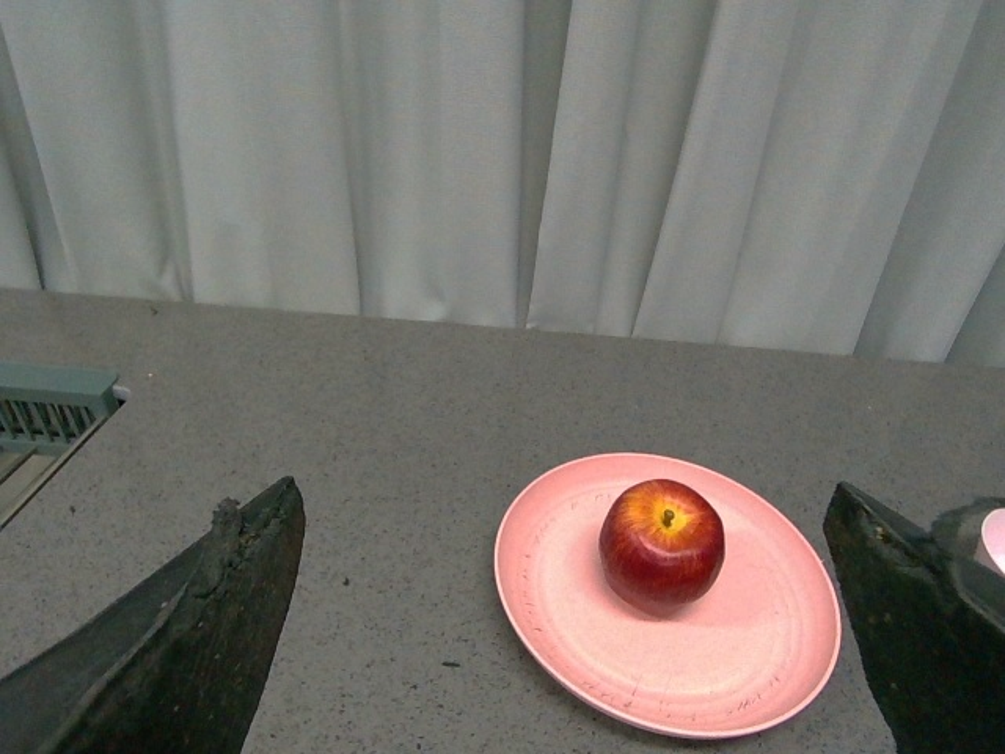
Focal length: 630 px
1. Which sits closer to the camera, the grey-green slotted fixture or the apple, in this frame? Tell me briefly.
The apple sits closer.
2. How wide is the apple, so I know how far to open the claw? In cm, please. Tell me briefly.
About 7.6 centimeters.
